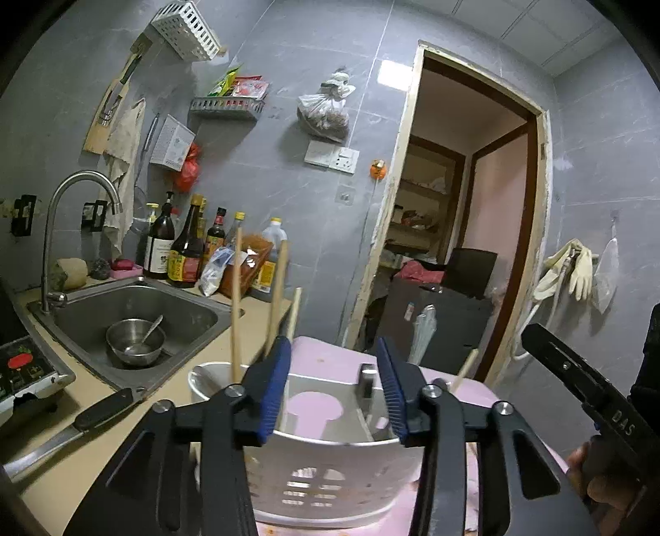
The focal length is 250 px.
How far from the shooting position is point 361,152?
77.7 centimetres

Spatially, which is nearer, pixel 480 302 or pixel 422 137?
pixel 480 302

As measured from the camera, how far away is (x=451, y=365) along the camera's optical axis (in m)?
1.279

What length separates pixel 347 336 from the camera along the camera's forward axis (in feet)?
2.862

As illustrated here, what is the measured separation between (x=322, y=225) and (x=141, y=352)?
658 mm

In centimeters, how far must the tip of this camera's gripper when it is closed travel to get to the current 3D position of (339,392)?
8.7

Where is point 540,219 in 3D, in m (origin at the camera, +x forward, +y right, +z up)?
(0.810, 0.921, 0.259)

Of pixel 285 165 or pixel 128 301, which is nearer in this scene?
pixel 128 301

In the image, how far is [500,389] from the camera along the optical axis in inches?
34.87

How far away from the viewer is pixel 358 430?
0.607ft

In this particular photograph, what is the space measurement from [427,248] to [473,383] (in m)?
1.750

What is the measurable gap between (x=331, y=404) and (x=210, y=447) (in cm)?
31.8

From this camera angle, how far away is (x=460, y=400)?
16.16 inches

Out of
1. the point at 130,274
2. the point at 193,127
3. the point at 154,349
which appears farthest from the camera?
the point at 193,127

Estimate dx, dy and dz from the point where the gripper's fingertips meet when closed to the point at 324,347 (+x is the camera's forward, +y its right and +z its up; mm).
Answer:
(385, -15, -110)

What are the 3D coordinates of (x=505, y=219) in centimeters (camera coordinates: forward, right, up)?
(128.4, 108.6, 36.6)

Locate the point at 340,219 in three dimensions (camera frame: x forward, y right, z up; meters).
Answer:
(0.809, 0.028, 0.191)

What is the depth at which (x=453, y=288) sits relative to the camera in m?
1.546

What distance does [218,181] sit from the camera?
78.4 cm

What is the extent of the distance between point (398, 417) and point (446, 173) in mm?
2403

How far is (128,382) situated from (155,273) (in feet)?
1.628

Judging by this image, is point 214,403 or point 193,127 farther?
point 193,127

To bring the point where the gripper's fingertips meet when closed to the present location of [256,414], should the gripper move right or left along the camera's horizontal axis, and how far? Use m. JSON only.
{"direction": "left", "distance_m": 0.024}

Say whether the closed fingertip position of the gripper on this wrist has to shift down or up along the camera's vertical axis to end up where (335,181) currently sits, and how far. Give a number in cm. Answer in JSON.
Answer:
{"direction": "up", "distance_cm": 35.2}

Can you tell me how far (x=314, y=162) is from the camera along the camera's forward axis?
30.47 inches

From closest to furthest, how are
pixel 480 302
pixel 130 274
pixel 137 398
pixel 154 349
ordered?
pixel 137 398
pixel 154 349
pixel 130 274
pixel 480 302

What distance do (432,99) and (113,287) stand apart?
7.558 ft
